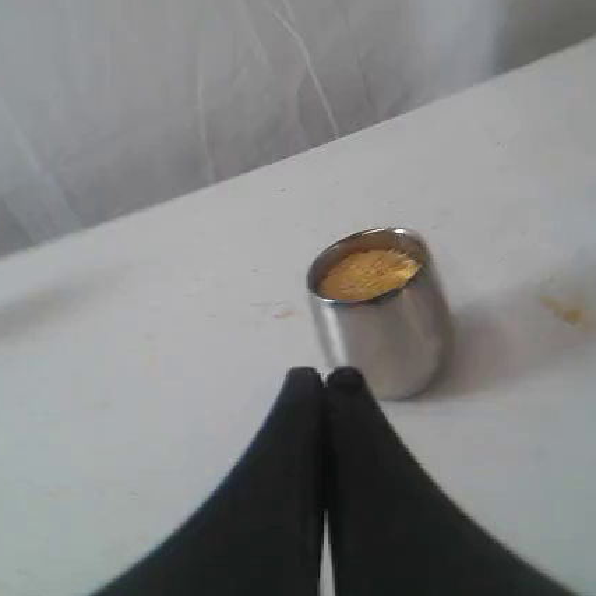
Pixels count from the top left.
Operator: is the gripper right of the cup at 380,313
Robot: No.
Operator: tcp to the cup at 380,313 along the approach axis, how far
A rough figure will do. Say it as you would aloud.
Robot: Eight inches.
